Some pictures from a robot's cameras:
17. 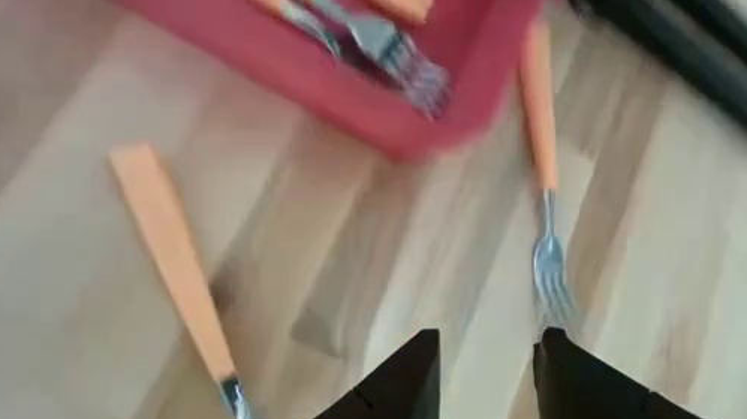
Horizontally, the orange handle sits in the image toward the left.
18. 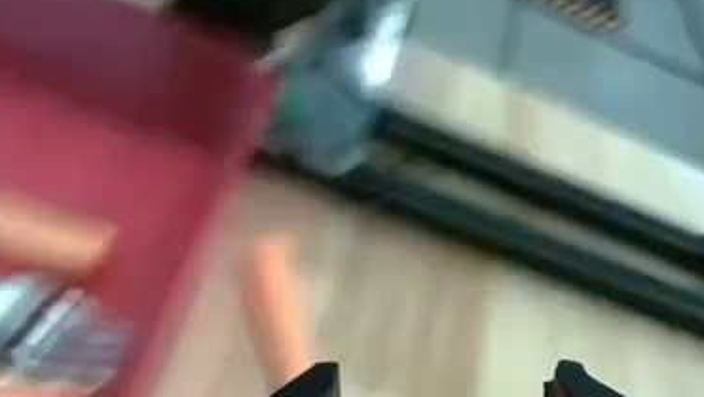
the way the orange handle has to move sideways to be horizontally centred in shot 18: right.
